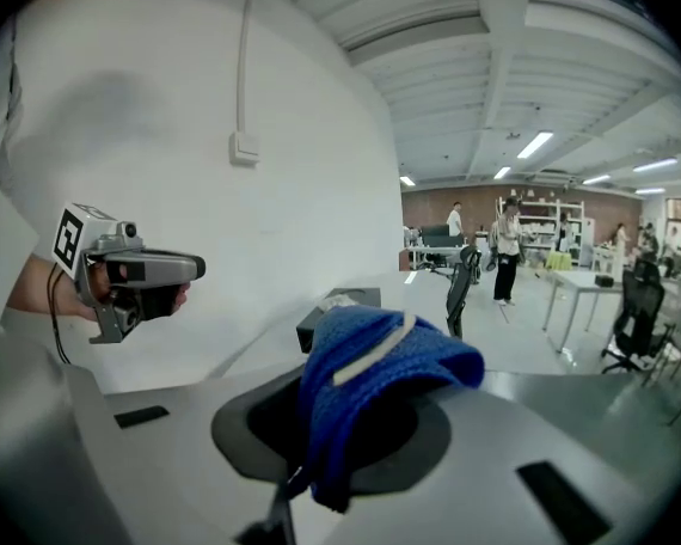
So which is further, point (x=255, y=329) or point (x=492, y=292)? point (x=492, y=292)
From where the camera is, is point (x=191, y=280) the more distant one compared to point (x=498, y=195)? Reply YES or NO. NO
From this vantage point, how far off is point (x=380, y=149) (cm)? 145.5 cm
distance from camera to point (x=274, y=216) (cm)? 60.0 cm
At what distance from the camera does point (x=355, y=164) appear (cm)? 107.1 cm
